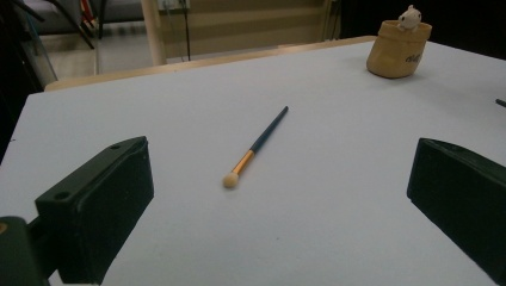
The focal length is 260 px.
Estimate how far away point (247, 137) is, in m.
0.280
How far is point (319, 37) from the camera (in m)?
1.986
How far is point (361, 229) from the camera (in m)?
0.188
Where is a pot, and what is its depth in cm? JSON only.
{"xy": [397, 50], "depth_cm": 40.0}
